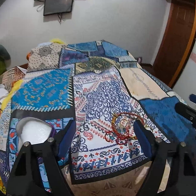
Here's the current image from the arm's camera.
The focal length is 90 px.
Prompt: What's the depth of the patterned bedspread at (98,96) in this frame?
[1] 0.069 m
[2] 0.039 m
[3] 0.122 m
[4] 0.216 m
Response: 4

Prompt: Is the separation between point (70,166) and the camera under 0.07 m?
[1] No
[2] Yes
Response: 1

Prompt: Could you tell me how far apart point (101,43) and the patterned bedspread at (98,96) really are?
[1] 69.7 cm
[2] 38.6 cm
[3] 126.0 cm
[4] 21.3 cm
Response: 1

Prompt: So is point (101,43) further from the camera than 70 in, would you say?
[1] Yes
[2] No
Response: 2

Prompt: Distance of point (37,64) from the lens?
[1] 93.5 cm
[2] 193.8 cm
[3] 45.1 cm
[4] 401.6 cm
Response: 3

